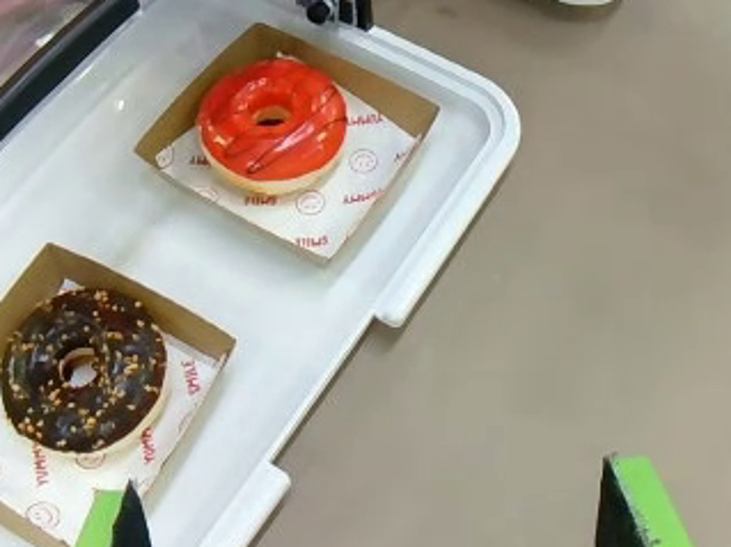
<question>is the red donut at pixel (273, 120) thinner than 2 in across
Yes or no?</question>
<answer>No</answer>
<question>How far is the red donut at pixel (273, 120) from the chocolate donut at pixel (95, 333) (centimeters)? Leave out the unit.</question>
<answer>17.1</answer>
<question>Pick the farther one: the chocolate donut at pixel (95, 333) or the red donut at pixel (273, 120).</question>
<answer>red donut</answer>
